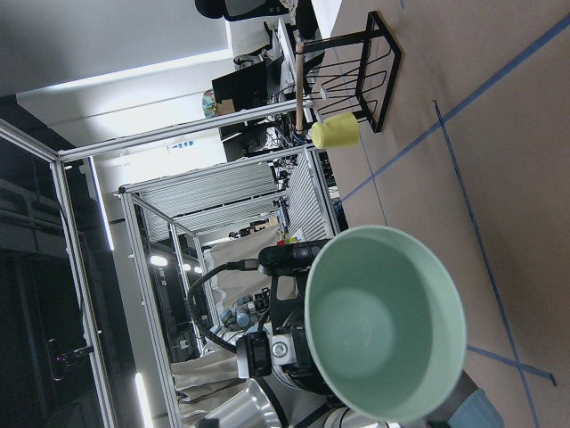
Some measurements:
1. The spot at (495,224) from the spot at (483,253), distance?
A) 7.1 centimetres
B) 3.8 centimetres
A) 7.1 centimetres
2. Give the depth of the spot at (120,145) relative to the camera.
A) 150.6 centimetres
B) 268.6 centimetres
A) 150.6 centimetres
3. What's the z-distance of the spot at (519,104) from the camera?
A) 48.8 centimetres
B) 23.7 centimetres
A) 48.8 centimetres
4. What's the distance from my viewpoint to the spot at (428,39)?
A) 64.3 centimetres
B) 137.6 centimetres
A) 64.3 centimetres
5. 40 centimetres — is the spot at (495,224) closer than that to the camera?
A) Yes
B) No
B) No
